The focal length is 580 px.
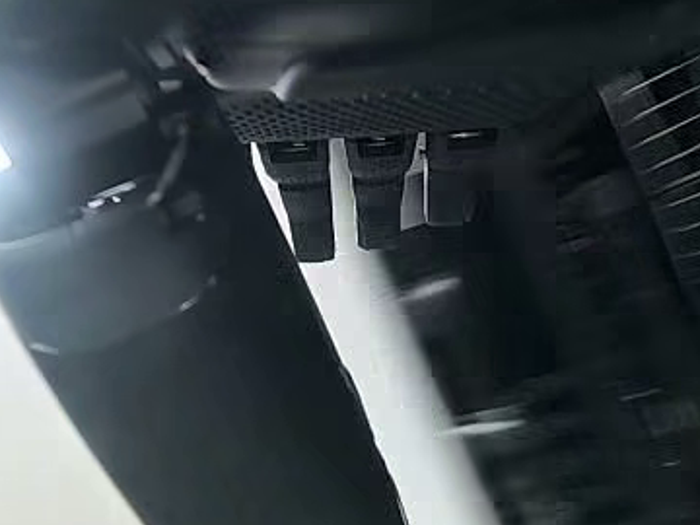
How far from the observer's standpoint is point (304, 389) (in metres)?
0.075

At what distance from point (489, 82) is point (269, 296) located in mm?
34

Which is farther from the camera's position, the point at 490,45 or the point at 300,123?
the point at 300,123

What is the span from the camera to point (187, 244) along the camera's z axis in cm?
6.2

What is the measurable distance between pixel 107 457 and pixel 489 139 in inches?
3.93

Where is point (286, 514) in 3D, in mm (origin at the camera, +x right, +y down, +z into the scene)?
(-9, 34, 76)

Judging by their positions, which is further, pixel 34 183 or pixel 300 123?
pixel 300 123

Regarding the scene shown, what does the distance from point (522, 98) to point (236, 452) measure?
2.14 inches

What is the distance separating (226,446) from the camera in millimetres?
71

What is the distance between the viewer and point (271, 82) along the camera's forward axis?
6.1 centimetres

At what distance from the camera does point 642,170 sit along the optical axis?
1.315 ft

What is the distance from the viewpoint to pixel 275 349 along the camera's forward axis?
7.2 centimetres

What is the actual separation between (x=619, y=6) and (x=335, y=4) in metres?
0.025

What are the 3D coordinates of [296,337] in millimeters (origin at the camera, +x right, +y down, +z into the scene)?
(-7, 10, 75)

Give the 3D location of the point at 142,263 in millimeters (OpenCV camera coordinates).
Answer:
(-22, 0, 62)

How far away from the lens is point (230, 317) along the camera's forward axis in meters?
0.067

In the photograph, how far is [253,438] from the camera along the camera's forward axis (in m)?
0.071

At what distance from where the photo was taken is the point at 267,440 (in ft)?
0.235

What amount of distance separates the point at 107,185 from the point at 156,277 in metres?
0.011

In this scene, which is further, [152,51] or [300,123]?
[300,123]
